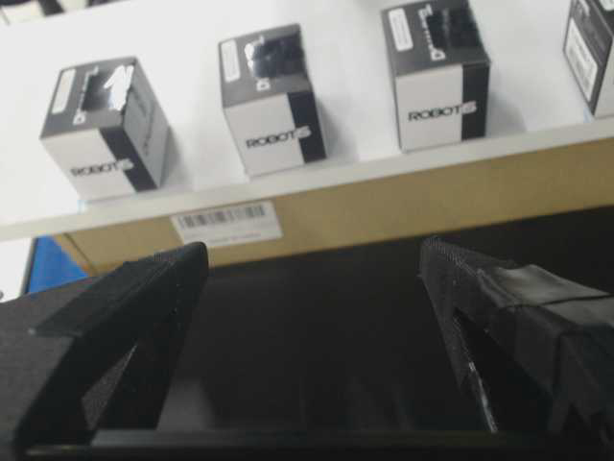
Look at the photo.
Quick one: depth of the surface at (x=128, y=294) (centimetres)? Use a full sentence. Relative to the camera, the surface at (x=128, y=294) sits at a depth of 10.9 centimetres.
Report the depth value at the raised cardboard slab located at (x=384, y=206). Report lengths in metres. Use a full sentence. The raised cardboard slab located at (x=384, y=206) lies at roughly 0.423 metres from the camera.
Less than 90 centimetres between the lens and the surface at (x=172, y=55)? yes
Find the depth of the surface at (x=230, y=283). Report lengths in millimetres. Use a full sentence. The range from the camera to the surface at (x=230, y=283) is 458 millimetres.
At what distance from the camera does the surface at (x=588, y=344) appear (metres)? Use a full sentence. The surface at (x=588, y=344) sits 0.088 metres from the camera.
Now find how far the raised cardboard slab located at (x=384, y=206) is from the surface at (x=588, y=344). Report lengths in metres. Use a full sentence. distance from the surface at (x=588, y=344) to the raised cardboard slab located at (x=384, y=206) is roughly 0.337 metres
